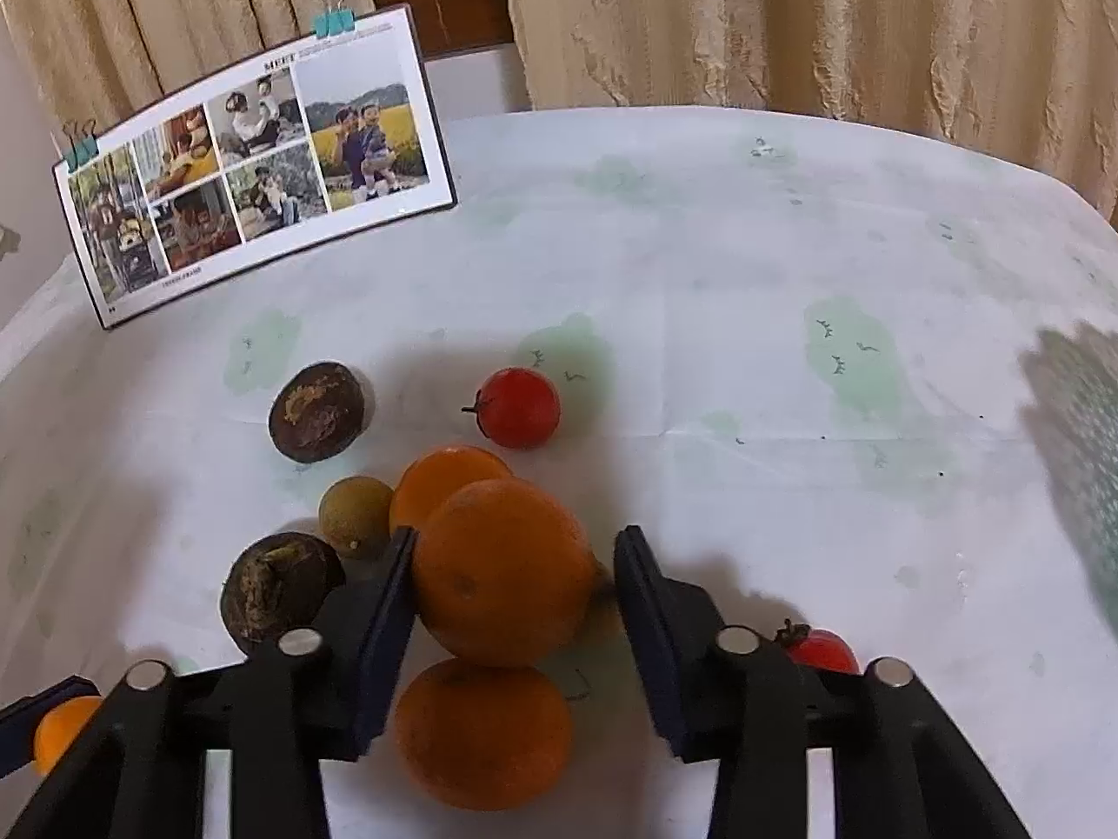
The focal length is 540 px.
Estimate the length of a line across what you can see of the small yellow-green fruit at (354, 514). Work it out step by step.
True size ≈ 2.5 cm
Endpoints: (351, 559), (357, 475)
Apparent size = √((357 − 351)² + (559 − 475)²) = 84 px
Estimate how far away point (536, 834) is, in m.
0.096
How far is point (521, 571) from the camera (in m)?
0.097
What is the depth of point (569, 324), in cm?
22.2
